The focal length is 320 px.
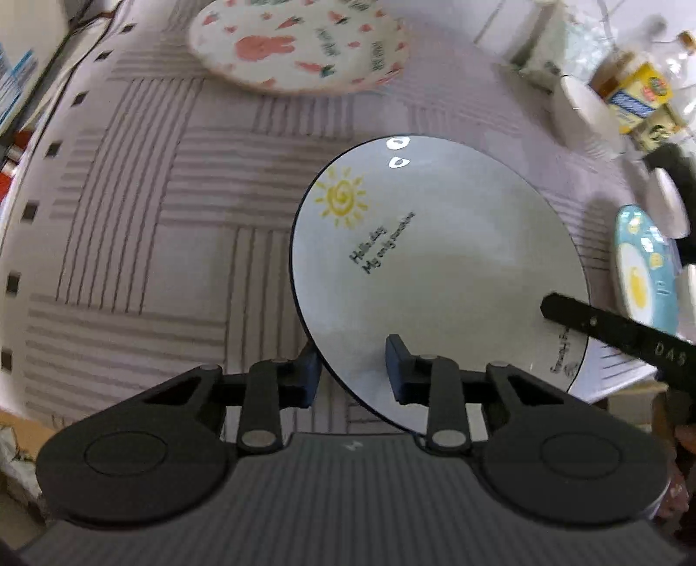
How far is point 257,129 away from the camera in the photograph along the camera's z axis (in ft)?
0.728

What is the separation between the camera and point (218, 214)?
0.200 meters

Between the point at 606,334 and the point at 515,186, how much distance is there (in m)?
0.116

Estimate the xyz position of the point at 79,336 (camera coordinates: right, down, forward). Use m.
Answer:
(-0.177, 0.038, 0.153)

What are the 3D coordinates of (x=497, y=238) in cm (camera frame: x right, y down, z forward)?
(9.7, -2.6, 20.3)

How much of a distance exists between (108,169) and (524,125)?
0.410 m

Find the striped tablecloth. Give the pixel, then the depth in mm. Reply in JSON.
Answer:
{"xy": [130, 226], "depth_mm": 182}

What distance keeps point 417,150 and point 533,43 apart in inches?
13.81

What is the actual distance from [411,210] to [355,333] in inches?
3.32

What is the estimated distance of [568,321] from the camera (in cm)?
17.0

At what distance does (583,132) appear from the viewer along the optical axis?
0.264m

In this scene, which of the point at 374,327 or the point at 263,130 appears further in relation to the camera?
the point at 263,130

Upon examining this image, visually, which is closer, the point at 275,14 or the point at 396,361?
the point at 396,361

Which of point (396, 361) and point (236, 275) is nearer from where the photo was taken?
point (396, 361)

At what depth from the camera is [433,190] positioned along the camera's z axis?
19.7 centimetres

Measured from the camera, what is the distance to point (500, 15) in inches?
11.34

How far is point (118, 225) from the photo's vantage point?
0.592 feet

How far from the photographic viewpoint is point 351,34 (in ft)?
0.888
